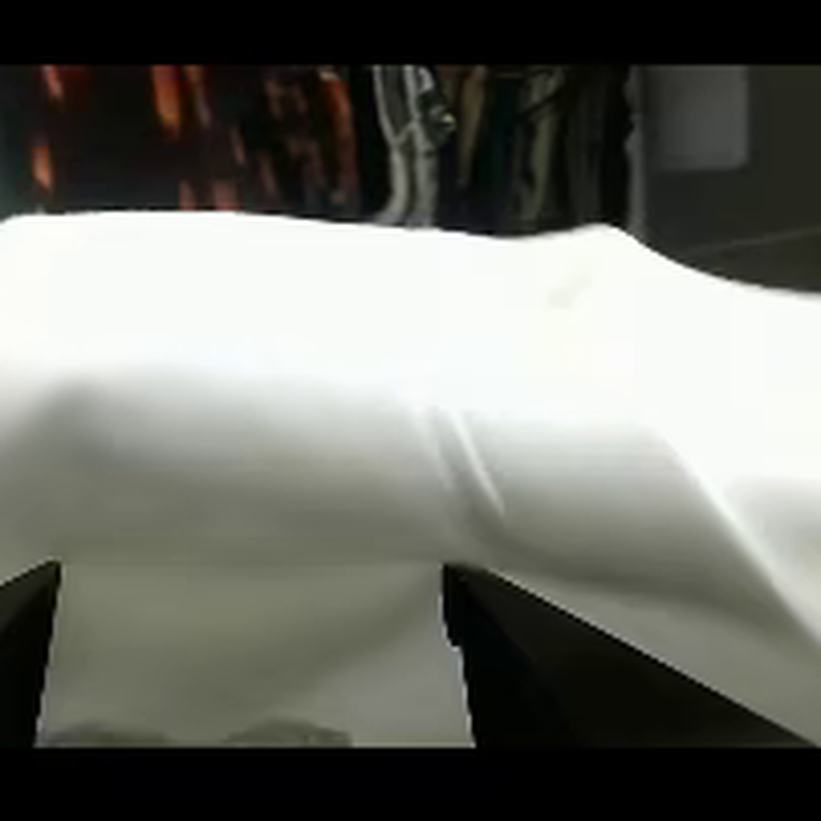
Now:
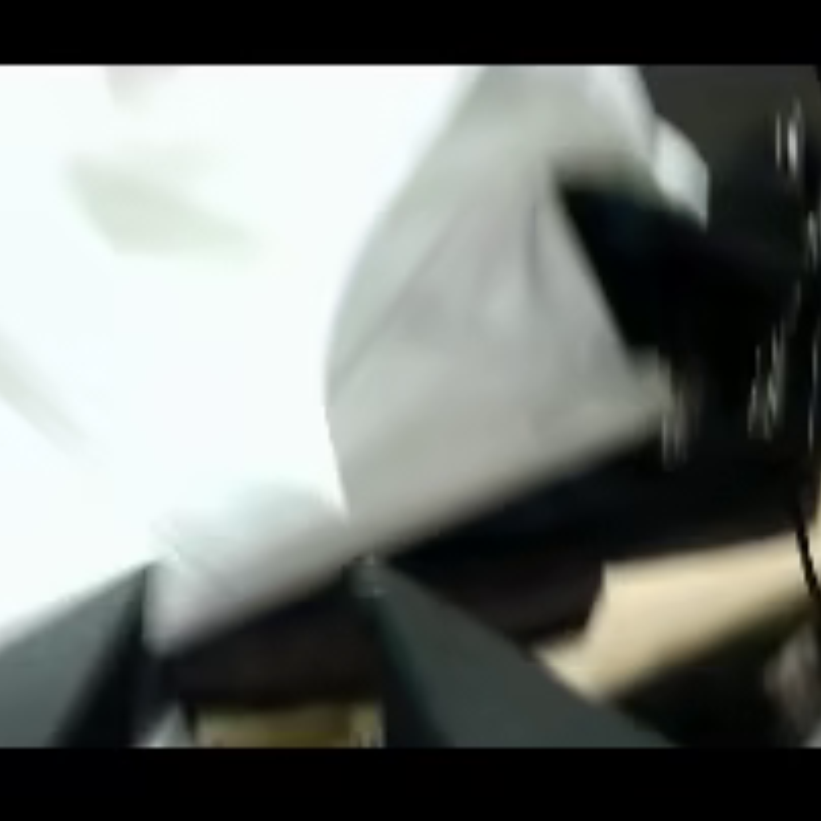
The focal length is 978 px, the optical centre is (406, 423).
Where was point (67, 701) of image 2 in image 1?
on the gripper
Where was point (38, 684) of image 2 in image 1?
on the gripper
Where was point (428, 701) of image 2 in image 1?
on the gripper
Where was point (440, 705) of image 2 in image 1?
on the gripper
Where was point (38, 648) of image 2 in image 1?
on the gripper
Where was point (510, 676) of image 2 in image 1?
on the gripper
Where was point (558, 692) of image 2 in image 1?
on the gripper
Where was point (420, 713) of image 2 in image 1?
on the gripper
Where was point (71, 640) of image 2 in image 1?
on the gripper
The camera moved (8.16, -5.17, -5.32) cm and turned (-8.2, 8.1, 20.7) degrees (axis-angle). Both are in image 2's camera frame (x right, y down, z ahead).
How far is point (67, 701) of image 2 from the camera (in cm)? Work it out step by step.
In image 1: it moves with the camera, so can't triangulate
Depth ≈ 11.4 cm
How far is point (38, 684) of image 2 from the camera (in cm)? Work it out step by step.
In image 1: it moves with the camera, so can't triangulate
Depth ≈ 11.2 cm
